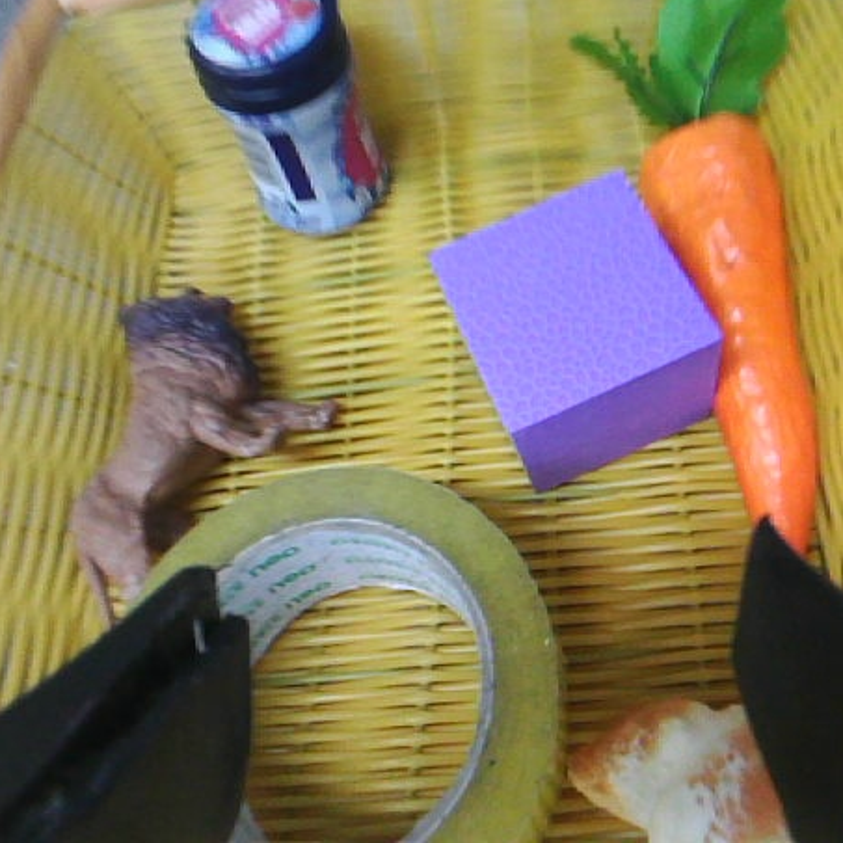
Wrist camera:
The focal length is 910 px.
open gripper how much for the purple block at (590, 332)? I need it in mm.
58 millimetres
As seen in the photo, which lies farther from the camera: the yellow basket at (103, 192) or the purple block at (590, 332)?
The yellow basket
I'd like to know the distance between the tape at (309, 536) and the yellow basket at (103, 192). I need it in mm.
159 millimetres
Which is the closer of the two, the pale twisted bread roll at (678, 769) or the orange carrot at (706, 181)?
The pale twisted bread roll
